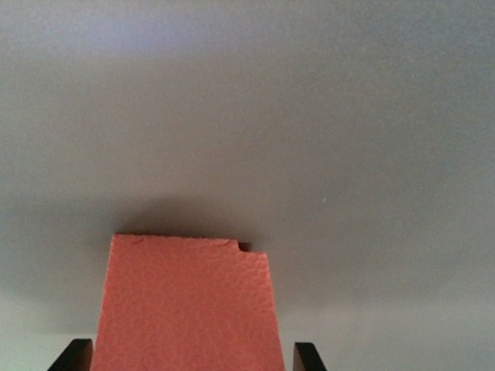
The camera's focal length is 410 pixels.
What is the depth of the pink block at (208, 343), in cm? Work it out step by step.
True size: about 5.8 cm
Edge pixels: (96, 343), (279, 343)
Size in the image = 279 - 96 = 183 px
Distance = focal length * true size / size in the image = 410 * 5.8 / 183 = 13.0 cm
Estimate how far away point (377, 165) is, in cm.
13.6
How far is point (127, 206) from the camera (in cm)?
14.4
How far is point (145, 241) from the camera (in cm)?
15.4
